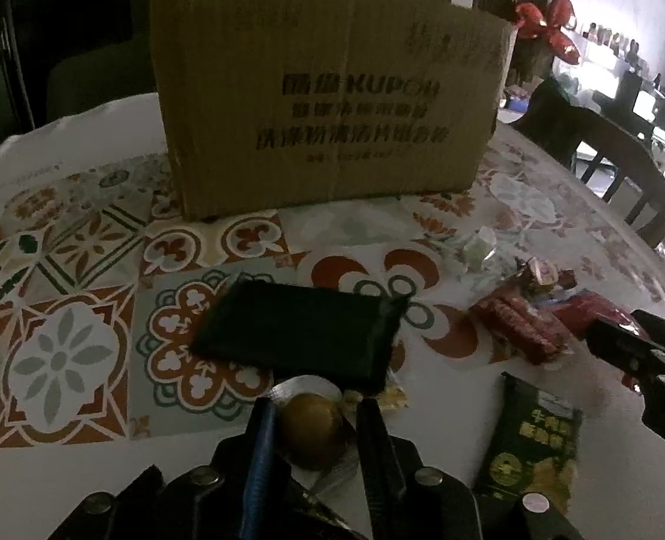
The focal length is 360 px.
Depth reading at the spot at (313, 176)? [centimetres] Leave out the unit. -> 23.1
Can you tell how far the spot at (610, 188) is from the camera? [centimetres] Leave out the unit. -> 45.5
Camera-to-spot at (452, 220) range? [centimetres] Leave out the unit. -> 25.2
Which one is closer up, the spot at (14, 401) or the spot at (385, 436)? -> spot at (385, 436)
